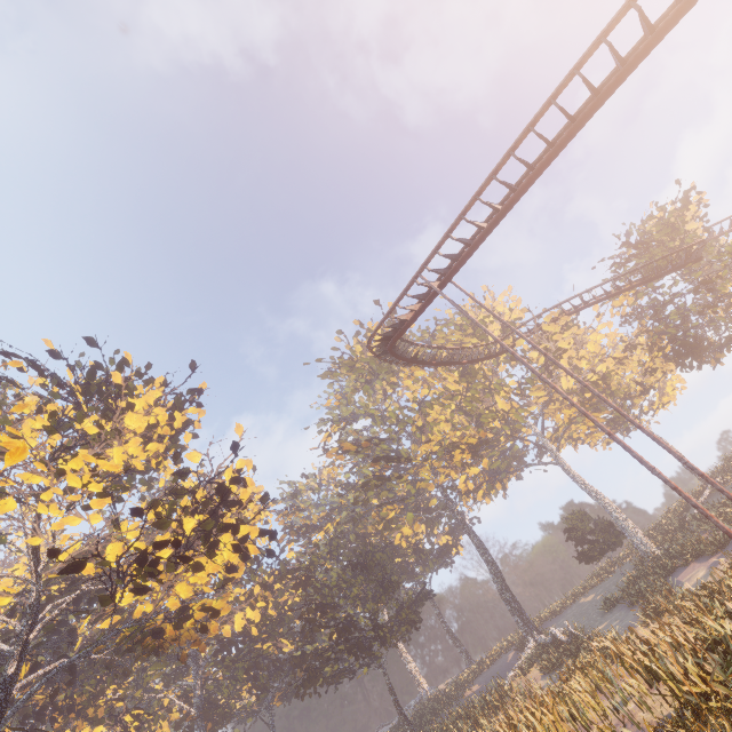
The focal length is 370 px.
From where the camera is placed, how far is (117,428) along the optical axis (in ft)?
76.0

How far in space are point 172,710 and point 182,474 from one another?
30569 millimetres

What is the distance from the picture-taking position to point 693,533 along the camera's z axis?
96.8 ft

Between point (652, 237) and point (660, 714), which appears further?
point (652, 237)

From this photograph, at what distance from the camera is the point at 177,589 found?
19484mm

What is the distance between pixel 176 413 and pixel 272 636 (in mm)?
29421

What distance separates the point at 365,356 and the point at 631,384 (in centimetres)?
3028

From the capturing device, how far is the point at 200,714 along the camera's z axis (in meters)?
34.5

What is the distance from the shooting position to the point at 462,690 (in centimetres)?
4000

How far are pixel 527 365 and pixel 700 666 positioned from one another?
8.82 metres

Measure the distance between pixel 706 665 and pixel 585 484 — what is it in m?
30.9

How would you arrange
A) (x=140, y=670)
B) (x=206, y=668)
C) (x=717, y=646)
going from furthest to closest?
(x=206, y=668) → (x=140, y=670) → (x=717, y=646)

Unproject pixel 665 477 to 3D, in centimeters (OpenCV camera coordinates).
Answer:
(783, 292, 959)

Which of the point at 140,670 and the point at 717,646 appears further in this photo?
the point at 140,670

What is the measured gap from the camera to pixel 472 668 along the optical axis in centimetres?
4291

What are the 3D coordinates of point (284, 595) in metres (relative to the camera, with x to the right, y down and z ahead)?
(-9.87, 27.69, 44.19)

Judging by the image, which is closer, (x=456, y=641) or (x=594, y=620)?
(x=594, y=620)

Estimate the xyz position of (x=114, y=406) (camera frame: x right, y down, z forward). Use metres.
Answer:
(-18.40, 2.98, 26.83)

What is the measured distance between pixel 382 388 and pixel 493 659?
1316 inches

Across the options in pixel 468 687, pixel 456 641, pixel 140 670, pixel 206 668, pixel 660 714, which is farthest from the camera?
pixel 456 641

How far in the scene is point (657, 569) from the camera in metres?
25.6

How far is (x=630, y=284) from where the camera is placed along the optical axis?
3017 cm

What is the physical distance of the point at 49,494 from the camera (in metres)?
15.2
